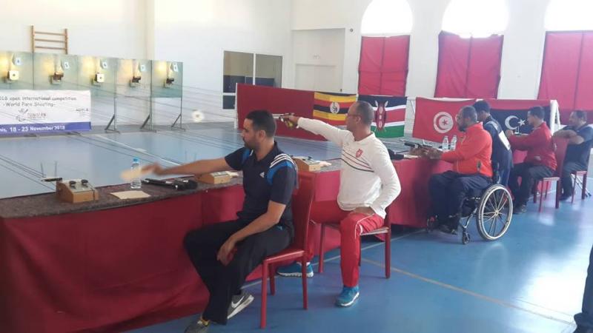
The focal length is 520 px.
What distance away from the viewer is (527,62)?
1099cm

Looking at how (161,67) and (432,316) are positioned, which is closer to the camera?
(432,316)

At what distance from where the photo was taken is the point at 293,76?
595 inches

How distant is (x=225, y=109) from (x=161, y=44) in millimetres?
2468

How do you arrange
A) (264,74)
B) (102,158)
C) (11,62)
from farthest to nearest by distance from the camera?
(264,74) → (11,62) → (102,158)

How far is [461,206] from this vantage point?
4.41 metres

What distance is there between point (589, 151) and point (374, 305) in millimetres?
4561

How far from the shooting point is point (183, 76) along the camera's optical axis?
1256 centimetres

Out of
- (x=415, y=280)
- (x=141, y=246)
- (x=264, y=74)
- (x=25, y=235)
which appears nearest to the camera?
(x=25, y=235)

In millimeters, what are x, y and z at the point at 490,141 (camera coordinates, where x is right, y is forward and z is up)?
(1642, 4395, 210)

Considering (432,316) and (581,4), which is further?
(581,4)

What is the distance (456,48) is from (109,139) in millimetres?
7802

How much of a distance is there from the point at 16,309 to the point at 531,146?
17.4 ft

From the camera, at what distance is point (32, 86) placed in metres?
9.60

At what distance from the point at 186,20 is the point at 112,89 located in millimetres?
2748

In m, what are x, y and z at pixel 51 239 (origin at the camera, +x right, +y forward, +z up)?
(-1.13, 2.38, -0.34)

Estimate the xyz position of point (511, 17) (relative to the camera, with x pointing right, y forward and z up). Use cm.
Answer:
(458, 1105, 318)

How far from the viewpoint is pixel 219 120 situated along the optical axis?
1341cm

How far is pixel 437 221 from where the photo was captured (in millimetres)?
4594

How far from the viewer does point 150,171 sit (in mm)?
2916

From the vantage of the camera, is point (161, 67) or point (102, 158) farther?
point (161, 67)

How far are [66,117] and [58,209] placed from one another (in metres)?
7.78

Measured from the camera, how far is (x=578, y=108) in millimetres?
10344
